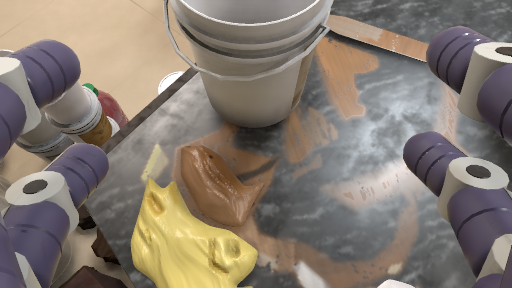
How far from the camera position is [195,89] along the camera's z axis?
0.403m

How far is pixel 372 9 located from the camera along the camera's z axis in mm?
450

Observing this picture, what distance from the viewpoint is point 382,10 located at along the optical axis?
44.9cm

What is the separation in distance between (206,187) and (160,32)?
145.8 cm

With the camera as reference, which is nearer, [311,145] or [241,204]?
[241,204]

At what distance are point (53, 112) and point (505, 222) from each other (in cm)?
89.7

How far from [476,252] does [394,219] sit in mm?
194

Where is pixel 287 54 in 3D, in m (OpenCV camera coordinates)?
(0.023, -0.064, 0.269)

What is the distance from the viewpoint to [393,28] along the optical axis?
0.437 m

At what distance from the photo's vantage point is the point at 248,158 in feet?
1.199

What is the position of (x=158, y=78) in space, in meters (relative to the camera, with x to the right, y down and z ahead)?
(-0.399, -0.268, 1.537)

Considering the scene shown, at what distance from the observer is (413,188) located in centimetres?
35.0

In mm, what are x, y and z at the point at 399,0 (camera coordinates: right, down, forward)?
(175, -175, 456)

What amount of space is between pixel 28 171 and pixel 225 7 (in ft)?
4.265

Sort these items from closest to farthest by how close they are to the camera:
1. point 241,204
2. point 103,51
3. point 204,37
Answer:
point 204,37 < point 241,204 < point 103,51

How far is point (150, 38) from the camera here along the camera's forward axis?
1.632m

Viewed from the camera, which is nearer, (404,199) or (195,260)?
(195,260)

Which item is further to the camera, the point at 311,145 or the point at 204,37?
the point at 311,145

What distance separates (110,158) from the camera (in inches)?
14.50

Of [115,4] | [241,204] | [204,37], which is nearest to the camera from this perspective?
[204,37]

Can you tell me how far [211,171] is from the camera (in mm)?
345

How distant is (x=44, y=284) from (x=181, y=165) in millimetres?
214

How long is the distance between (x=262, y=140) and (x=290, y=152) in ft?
0.100
